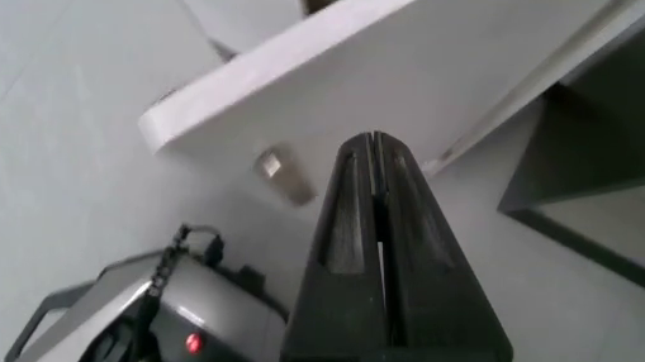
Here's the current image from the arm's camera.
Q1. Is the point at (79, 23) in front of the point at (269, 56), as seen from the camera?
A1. No

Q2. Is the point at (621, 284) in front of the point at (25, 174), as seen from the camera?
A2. Yes

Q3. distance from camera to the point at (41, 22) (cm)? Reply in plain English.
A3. About 112 cm.

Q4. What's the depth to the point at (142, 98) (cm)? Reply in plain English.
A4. About 105 cm.

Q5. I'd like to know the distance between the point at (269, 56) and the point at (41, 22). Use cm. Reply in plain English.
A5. approx 126 cm

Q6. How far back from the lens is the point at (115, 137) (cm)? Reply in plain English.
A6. 105 cm or so.

